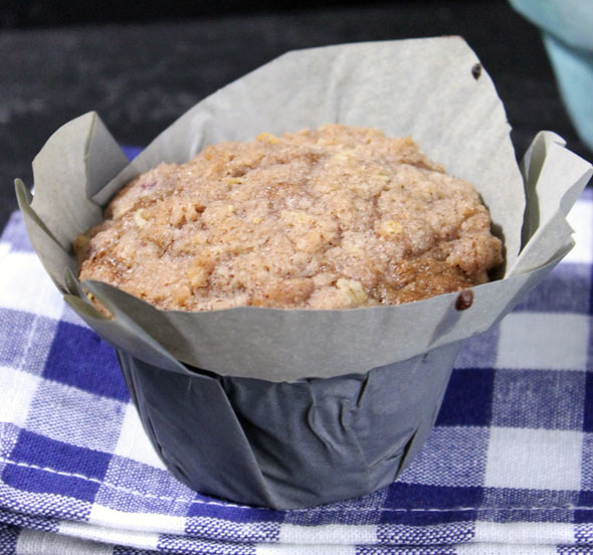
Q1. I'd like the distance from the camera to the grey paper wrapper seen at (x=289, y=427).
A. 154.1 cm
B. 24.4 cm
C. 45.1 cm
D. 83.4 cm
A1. B

